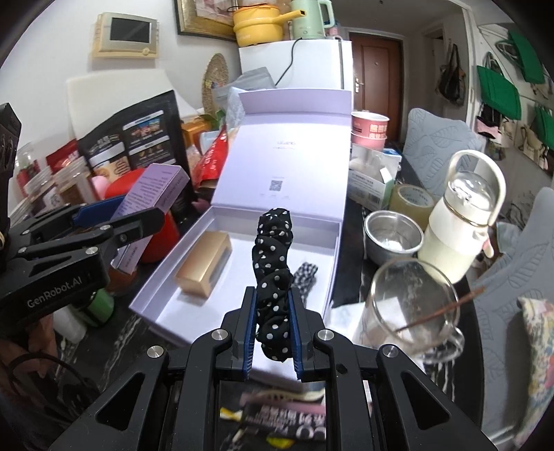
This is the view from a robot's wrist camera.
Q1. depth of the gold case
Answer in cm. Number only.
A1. 27.8

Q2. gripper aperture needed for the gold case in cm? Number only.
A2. 5.5

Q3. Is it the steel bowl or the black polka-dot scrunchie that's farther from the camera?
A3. steel bowl

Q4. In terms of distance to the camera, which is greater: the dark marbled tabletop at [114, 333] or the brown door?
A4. brown door

